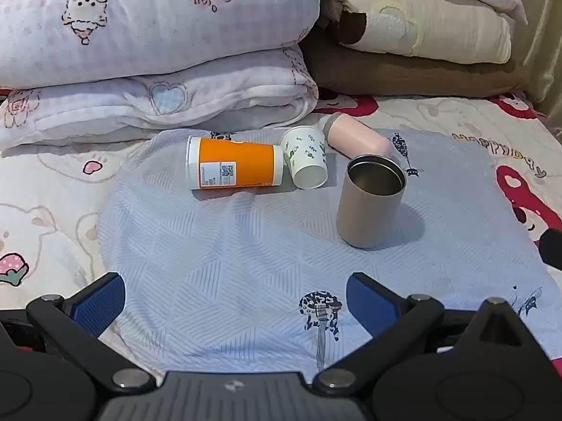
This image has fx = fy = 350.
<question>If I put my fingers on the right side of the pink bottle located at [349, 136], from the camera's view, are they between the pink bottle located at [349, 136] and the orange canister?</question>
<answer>No</answer>
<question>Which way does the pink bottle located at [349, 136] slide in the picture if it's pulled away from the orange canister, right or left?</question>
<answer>Right</answer>
